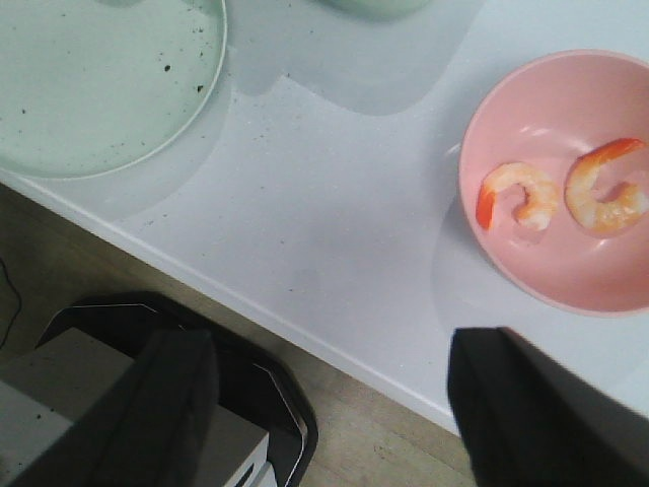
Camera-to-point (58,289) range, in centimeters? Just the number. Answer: 104.2
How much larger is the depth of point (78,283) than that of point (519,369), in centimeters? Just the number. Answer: 95.3
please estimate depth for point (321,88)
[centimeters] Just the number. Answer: 30.7
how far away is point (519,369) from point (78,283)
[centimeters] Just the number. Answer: 110.7
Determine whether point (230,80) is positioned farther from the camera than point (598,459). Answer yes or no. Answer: yes
